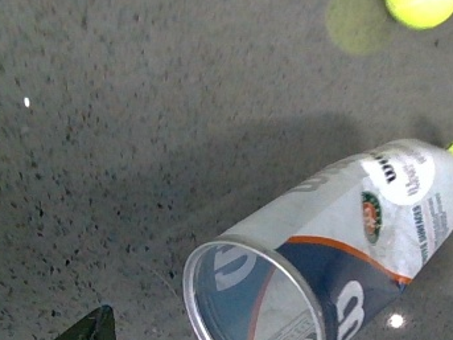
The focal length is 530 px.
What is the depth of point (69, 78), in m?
0.228
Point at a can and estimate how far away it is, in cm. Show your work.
Location: (394, 212)
Edges: (290, 189), (371, 318)
Apparent size = √((371 - 290)² + (318 - 189)²) = 152 px
Real size ≈ 7.3 cm
Distance = focal length × real size / apparent size = 530 × 7.3 / 152 = 25.5 cm
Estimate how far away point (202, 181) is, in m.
0.276
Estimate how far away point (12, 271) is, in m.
0.197
